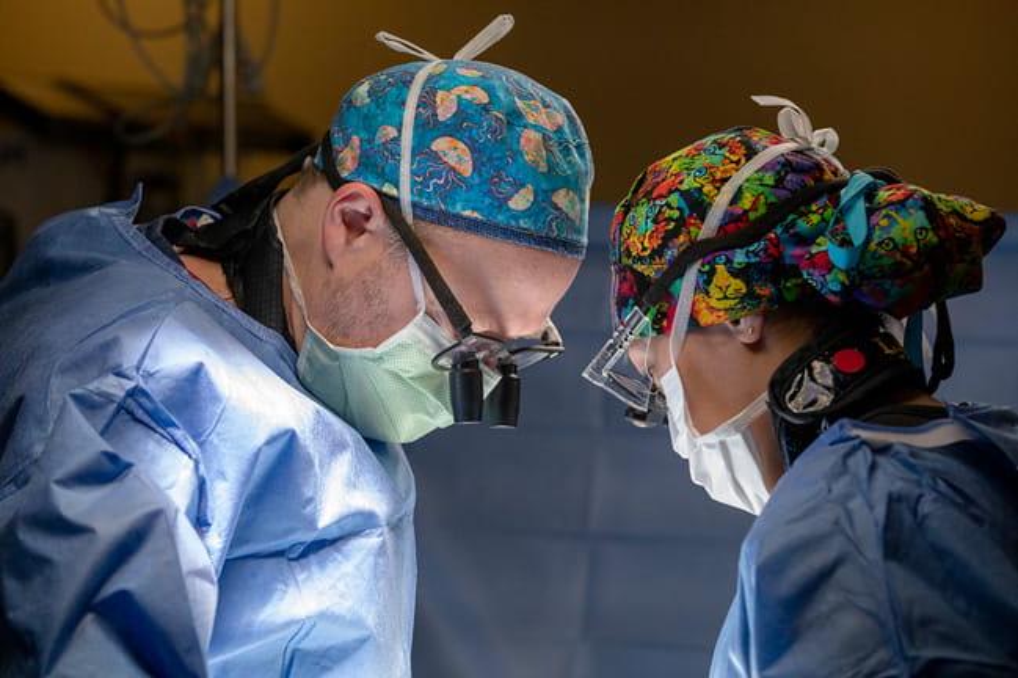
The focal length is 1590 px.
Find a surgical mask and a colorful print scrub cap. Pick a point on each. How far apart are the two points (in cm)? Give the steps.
Surgical mask: pixel (381, 374), depth ≈ 126.1 cm
Colorful print scrub cap: pixel (802, 247), depth ≈ 116.5 cm
Gap across the image ≈ 32.9 cm
Depth gap = 126.1 − 116.5 = 9.6 cm
Distance = √(gap across the image² + depth gap²) = √(32.9² + 9.6²) = 34.3 cm
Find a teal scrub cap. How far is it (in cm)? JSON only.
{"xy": [469, 146], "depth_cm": 124.3}
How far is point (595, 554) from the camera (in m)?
1.651
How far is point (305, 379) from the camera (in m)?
1.276
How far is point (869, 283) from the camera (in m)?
1.115
